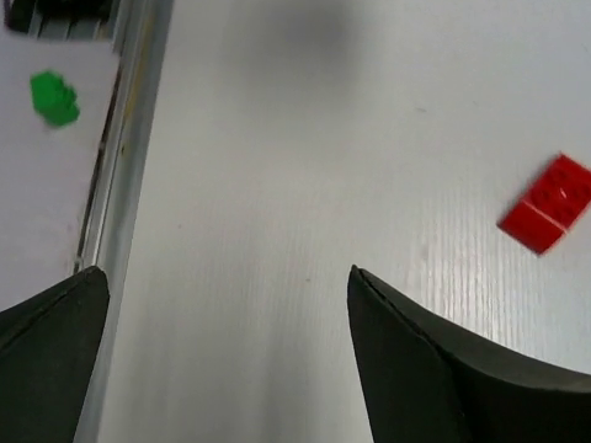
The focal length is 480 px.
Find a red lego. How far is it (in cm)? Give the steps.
Location: (568, 187)
Opposite edges: (520, 242), (585, 168)
Size in the image = √((585 - 520)² + (242 - 168)²) = 98 px
Actual size ≈ 5.9 cm
Depth = focal length × actual size / size in the image = 480 × 5.9 / 98 = 28.9 cm
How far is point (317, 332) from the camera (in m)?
0.318
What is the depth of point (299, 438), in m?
0.304
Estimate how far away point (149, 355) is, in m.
0.337
